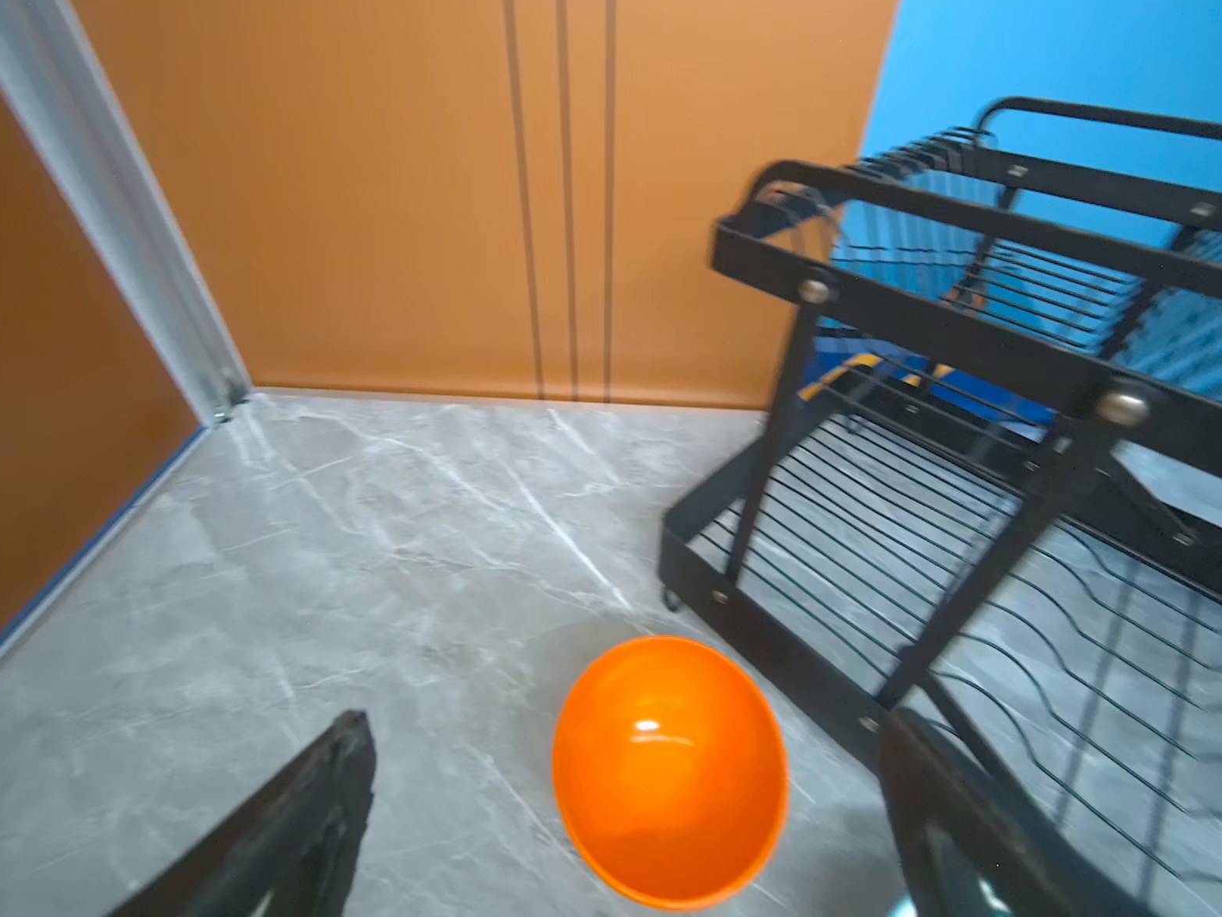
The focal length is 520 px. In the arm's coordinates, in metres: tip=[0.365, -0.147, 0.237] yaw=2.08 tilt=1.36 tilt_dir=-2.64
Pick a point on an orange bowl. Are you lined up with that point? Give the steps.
Orange bowl: at (672, 763)
Going straight down, the gripper lands: below the picture
Error right in the picture ≈ 0.036 m
Error up in the picture ≈ 0.077 m
Picture right, in the arm's axes = (cos(yaw), sin(yaw)) = (cos(2.08), sin(2.08)) = (-0.487, 0.873)
Picture up, in the arm's axes = (-sin(yaw), cos(yaw)) = (-0.873, -0.487)
Move = error right * picture right + error up * picture up = 0.036 * (-0.487, 0.873) + 0.077 * (-0.873, -0.487) = (-0.085, -0.006) m
Target = tip + move = (0.365, -0.147) + (-0.085, -0.006) = (0.280, -0.153) m
Distance to move = sqrt((-0.085)^2 + (-0.006)^2) = 0.085 m
Lined up (within 0.02 m)? 0.085 >= 0.02, so no
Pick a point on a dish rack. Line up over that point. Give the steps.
Dish rack: at (1107, 691)
Going straight down, the gripper lands: below the picture
Error right in the picture ≈ 0.323 m
Error up in the picture ≈ 0.125 m
Picture right, in the arm's axes = (cos(yaw), sin(yaw)) = (cos(2.08), sin(2.08)) = (-0.487, 0.873)
Picture up, in the arm's axes = (-sin(yaw), cos(yaw)) = (-0.873, -0.487)
Move = error right * picture right + error up * picture up = 0.323 * (-0.487, 0.873) + 0.125 * (-0.873, -0.487) = (-0.266, 0.221) m
Target = tip + move = (0.365, -0.147) + (-0.266, 0.221) = (0.099, 0.074) m
Distance to move = sqrt((-0.266)^2 + 0.221^2) = 0.346 m
Lined up before moving (within 0.02 m)? 0.346 >= 0.02, so no
